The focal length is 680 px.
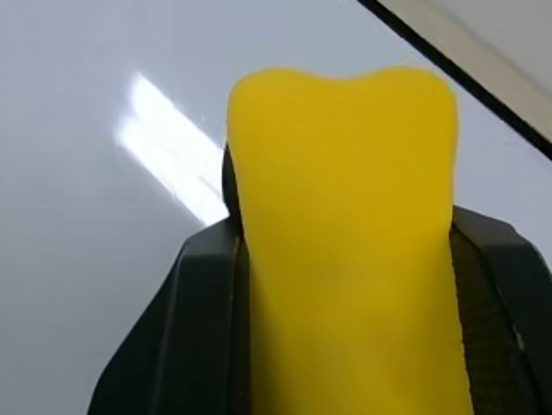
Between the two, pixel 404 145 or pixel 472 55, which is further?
pixel 472 55

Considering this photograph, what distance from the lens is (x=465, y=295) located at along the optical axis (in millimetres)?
84

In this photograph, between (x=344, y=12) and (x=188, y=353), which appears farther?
(x=344, y=12)

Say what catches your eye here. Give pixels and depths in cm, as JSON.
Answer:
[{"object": "eraser", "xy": [351, 281], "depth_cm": 8.6}]

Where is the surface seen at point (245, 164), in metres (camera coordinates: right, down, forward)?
(-0.004, -0.006, 0.091)

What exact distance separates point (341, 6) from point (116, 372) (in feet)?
0.619

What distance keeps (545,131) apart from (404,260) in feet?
0.485

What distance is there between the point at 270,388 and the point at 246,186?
0.026 meters

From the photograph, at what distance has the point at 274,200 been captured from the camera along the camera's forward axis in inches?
3.51

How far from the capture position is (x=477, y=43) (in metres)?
0.227

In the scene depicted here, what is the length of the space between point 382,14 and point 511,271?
170 millimetres

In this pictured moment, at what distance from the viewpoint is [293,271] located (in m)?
0.086

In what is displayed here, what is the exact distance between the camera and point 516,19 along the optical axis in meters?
0.230

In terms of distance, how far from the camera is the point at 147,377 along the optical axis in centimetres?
6.7

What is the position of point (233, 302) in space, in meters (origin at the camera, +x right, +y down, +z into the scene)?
(-0.005, 0.010, 0.076)

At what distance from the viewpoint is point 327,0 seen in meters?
0.232

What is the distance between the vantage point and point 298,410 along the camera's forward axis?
80 mm
